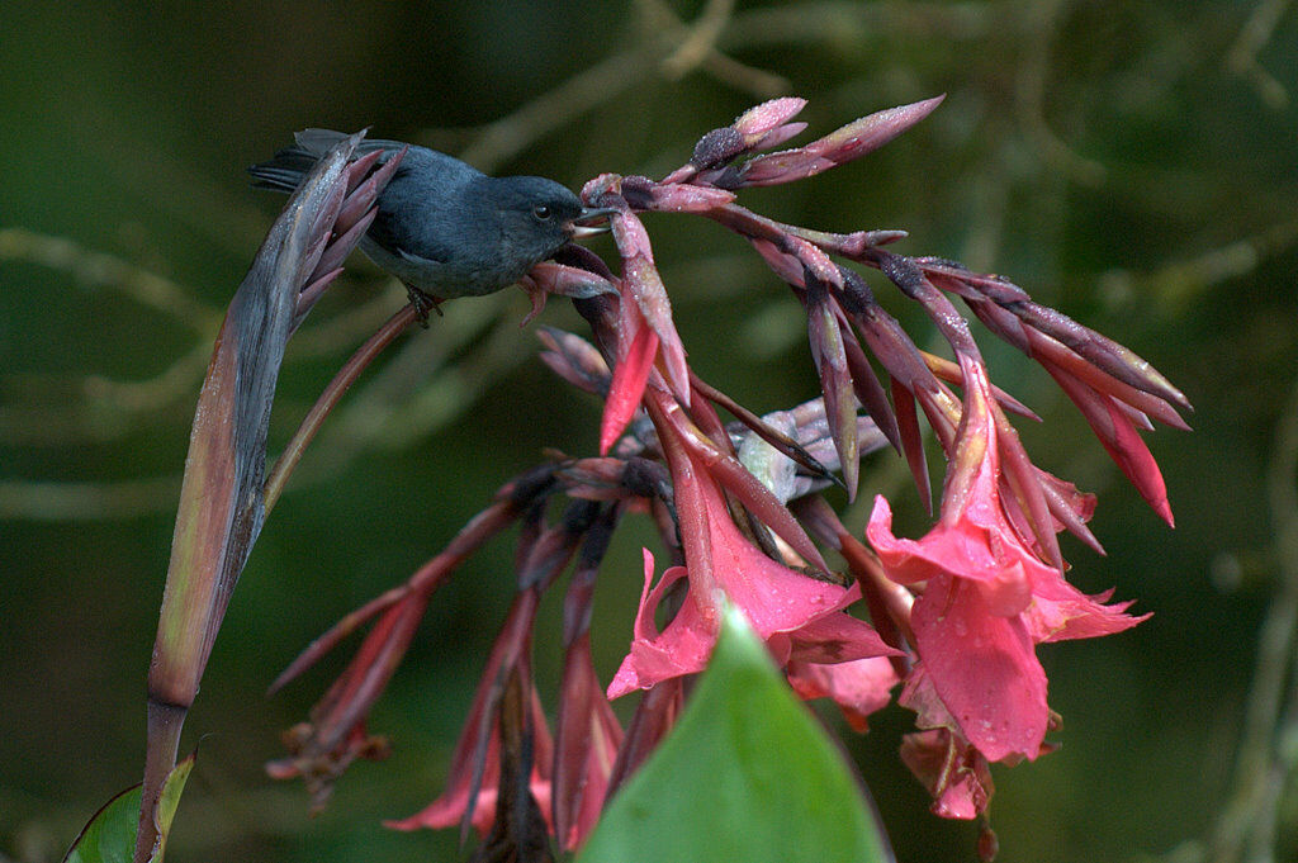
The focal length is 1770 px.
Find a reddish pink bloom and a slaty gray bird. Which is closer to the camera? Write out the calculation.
Reddish pink bloom: pixel (984, 598), depth ≈ 49.4 cm
Slaty gray bird: pixel (448, 217), depth ≈ 56.7 cm
Depths: 49.4 < 56.7
Closer: reddish pink bloom
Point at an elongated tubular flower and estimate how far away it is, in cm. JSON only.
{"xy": [385, 649], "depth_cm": 67.0}
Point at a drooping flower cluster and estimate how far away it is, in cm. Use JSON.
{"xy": [772, 515], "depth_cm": 53.3}
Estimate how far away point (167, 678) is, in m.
0.49
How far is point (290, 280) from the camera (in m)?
0.50
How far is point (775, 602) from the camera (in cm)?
51.2
